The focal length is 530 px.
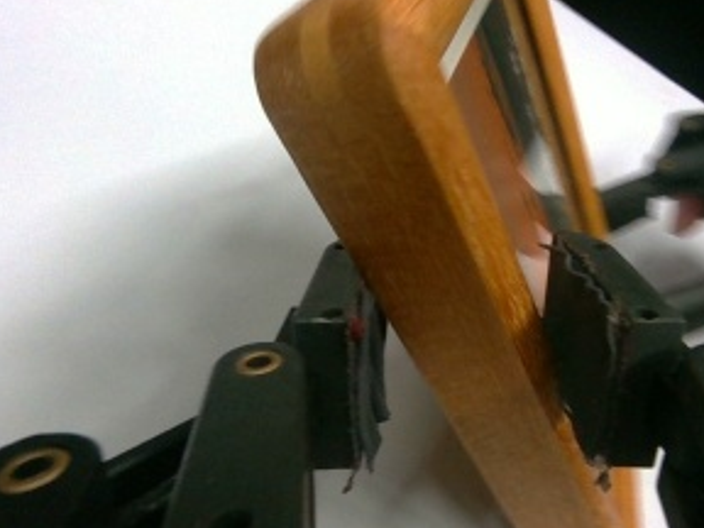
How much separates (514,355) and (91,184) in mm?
172

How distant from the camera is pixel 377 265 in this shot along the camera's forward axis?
0.084 m

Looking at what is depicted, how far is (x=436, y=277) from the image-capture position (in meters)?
0.080

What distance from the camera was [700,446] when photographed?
5.9 cm

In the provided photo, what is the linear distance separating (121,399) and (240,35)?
0.681ft

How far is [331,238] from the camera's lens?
217mm

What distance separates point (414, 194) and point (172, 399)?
11.7cm

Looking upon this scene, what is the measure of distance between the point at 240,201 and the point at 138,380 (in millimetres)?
81

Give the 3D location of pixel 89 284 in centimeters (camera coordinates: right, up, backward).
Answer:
(-8.1, -0.6, -17.6)

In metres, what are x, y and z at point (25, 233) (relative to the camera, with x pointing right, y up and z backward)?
(-0.102, 0.010, -0.181)

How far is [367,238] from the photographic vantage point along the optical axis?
81mm

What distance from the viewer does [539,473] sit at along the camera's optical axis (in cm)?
9.5

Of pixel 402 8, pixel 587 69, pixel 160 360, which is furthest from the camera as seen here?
pixel 587 69

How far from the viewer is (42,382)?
15.4 cm

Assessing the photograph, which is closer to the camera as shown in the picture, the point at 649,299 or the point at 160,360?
the point at 649,299

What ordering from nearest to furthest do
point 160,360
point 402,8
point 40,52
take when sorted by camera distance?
point 402,8, point 160,360, point 40,52

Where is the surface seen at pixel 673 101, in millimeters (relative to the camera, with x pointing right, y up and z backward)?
(291, 148, -447)

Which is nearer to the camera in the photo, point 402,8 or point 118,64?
point 402,8

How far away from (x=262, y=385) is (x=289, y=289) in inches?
5.10

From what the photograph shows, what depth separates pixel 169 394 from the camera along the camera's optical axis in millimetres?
162

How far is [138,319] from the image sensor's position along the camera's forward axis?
173mm

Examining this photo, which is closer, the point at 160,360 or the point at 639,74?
the point at 160,360

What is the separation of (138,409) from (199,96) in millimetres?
148
